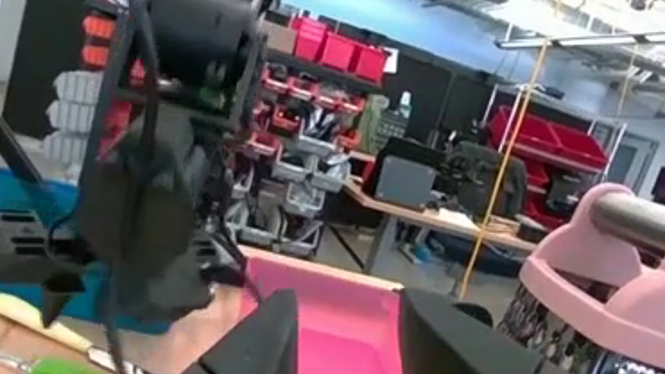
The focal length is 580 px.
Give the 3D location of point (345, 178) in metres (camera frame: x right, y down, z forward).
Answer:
(0.044, -0.032, 2.266)

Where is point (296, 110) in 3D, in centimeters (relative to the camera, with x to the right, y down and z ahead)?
(-13.9, -28.8, 222.3)

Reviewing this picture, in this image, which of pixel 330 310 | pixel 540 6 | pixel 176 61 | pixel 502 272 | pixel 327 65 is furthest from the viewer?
pixel 540 6

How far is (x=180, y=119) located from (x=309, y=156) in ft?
6.197

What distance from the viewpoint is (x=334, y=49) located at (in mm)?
2203

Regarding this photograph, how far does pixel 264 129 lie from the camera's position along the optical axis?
7.245 ft

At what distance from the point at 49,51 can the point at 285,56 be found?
2.006 m

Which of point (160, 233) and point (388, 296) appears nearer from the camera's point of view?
point (160, 233)

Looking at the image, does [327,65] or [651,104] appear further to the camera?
[651,104]

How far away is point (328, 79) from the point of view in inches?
86.79

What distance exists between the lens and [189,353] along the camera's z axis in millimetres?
524

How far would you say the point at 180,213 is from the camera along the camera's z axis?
312 mm

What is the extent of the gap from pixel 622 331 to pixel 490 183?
8.196 ft

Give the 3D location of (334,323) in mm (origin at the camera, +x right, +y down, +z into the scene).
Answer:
(1, 161, 684)

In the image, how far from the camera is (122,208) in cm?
30.8

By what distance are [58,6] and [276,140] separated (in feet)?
6.871

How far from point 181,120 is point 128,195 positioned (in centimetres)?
5.5

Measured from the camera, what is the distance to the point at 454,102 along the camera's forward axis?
4436 millimetres

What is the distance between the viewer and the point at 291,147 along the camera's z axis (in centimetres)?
218.0

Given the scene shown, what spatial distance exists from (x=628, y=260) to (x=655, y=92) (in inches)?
189.52

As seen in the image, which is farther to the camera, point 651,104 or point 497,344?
point 651,104

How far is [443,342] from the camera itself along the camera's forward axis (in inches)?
3.27

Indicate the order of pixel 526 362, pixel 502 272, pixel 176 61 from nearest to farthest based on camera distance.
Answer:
pixel 526 362 < pixel 176 61 < pixel 502 272
